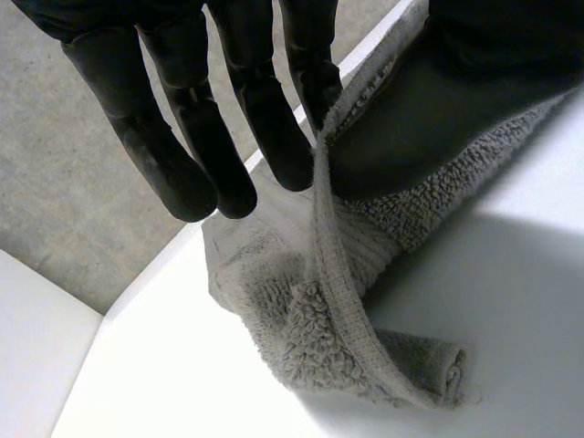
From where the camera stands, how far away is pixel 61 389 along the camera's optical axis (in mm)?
434

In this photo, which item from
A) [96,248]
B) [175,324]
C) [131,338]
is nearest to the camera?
[175,324]

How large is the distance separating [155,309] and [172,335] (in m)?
0.10

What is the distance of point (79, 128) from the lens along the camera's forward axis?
0.59m

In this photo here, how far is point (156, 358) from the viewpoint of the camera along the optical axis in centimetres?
32.0

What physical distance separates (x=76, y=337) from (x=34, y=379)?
118 millimetres

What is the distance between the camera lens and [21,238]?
1.948 ft

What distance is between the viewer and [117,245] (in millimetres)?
639

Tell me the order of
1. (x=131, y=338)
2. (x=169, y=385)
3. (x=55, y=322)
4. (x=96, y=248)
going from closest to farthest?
(x=169, y=385) → (x=131, y=338) → (x=55, y=322) → (x=96, y=248)

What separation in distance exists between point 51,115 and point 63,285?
0.29m

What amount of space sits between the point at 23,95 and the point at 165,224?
0.29 meters

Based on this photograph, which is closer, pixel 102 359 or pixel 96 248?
pixel 102 359

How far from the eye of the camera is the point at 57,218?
60.4 cm

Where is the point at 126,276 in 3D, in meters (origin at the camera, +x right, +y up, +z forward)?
(-0.306, -0.099, 0.654)

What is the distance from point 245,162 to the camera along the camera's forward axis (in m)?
0.67

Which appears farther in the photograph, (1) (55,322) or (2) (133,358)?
(1) (55,322)

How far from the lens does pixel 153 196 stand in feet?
2.10

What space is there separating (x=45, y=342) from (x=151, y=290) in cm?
15.2

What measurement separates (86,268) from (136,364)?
14.40 inches

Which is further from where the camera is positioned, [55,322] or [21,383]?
[55,322]

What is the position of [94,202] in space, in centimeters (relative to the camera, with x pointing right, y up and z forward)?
(-34.3, 3.4, 61.5)

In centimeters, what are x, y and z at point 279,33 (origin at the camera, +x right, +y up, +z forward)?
(-2.4, 34.4, 64.8)

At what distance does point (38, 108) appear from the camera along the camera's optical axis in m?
0.56
